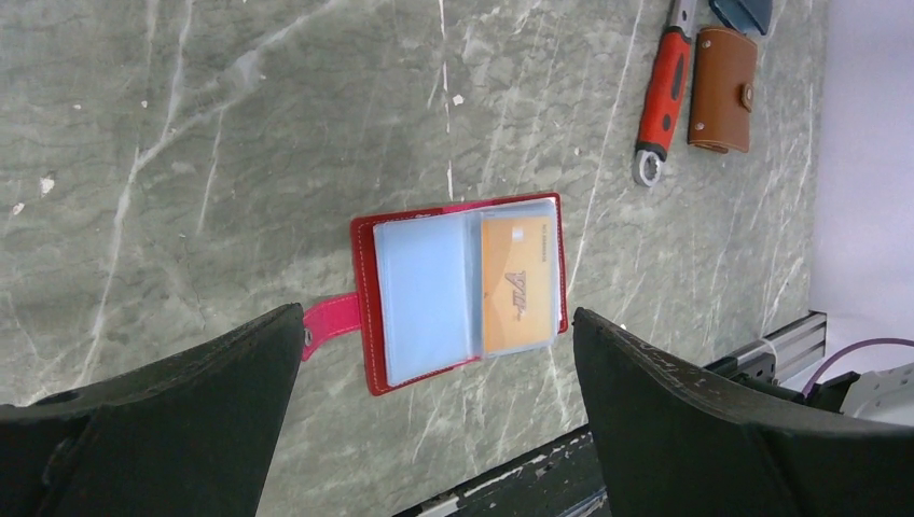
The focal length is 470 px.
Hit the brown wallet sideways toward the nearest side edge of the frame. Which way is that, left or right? right
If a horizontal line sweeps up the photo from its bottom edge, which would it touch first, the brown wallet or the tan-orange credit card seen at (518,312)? the tan-orange credit card
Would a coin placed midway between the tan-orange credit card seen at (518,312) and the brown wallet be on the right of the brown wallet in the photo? no
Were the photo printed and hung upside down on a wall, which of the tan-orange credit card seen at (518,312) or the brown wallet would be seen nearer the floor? the brown wallet
